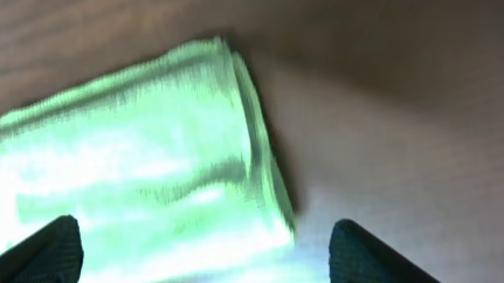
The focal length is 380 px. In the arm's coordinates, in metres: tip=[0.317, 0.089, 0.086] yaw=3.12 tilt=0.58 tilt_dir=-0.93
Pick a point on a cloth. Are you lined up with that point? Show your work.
Cloth: at (137, 154)
Spot straight below the gripper: (264, 195)
Gap right in the image ≈ -0.062 m
Gap up in the image ≈ 0.014 m
Image right, in the arm's axes = (cos(yaw), sin(yaw)) = (cos(3.12), sin(3.12)) = (-1.000, 0.022)
Image up, in the arm's axes = (-sin(yaw), cos(yaw)) = (-0.022, -1.000)
Move = gap right × image right + gap up × image up = -0.062 × (-1.000, 0.022) + 0.014 × (-0.022, -1.000) = (0.062, -0.015) m
New position = tip + move = (0.317, 0.089) + (0.062, -0.015) = (0.379, 0.074) m
Distance to move = √(0.062² + (-0.015)²) = 0.064 m
Lined up (within 0.02 m)? 0.064 ≥ 0.02, so no
